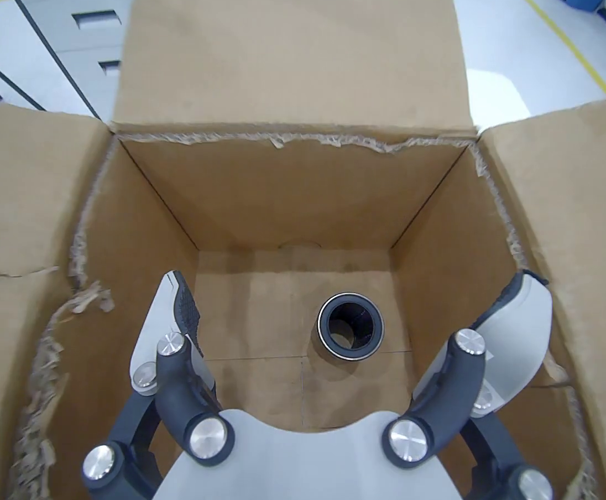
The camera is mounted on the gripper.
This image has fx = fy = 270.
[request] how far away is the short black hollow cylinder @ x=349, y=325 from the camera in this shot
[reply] Looks like 25.6 cm.
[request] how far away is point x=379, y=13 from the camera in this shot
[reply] Looks like 19.0 cm.
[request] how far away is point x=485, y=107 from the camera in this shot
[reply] Looks like 45.0 cm.
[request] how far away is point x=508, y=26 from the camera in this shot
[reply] Looks like 174.7 cm.
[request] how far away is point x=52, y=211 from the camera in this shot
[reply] Looks like 13.4 cm.
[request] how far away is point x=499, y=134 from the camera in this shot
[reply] Looks like 17.0 cm.
